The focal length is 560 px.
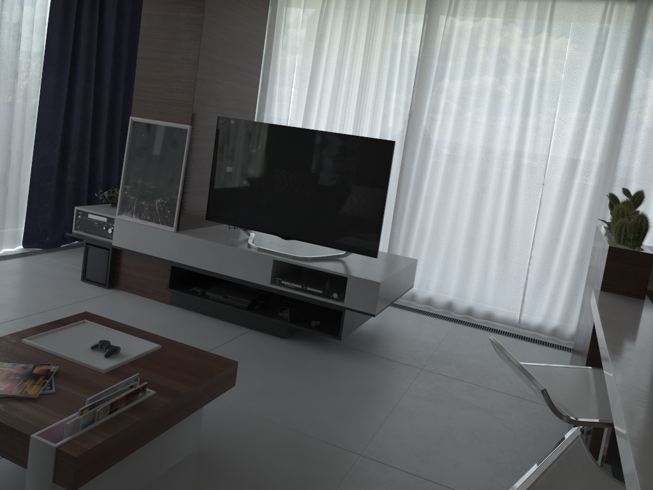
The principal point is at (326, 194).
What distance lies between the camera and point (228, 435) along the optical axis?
231cm

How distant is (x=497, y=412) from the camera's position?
2869 millimetres

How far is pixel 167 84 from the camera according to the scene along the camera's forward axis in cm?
371

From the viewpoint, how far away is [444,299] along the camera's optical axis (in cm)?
454

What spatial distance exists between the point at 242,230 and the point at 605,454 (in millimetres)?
2556

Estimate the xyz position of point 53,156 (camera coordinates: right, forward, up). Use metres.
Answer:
(-2.27, 4.69, 0.32)

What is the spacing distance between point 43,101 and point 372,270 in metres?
3.05

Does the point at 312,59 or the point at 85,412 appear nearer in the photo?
the point at 85,412

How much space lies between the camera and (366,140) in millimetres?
3343

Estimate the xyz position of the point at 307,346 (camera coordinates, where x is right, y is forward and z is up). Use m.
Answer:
(-0.12, 3.39, -0.91)

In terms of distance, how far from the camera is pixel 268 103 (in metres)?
5.06

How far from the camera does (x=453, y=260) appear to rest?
450 cm

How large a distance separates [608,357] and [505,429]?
1279mm

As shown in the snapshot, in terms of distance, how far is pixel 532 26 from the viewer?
4.22m

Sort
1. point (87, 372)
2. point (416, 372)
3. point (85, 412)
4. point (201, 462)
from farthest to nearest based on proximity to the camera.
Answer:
1. point (416, 372)
2. point (201, 462)
3. point (87, 372)
4. point (85, 412)

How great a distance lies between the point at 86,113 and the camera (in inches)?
194

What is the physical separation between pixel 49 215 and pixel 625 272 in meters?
4.31

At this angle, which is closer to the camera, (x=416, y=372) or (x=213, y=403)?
(x=213, y=403)

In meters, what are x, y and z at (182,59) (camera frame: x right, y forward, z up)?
(-0.93, 3.65, 0.87)

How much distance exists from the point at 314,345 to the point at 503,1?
2.92m

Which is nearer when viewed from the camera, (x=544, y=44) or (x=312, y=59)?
(x=544, y=44)

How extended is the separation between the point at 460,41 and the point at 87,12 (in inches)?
123

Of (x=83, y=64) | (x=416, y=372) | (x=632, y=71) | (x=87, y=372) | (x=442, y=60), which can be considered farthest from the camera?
(x=83, y=64)
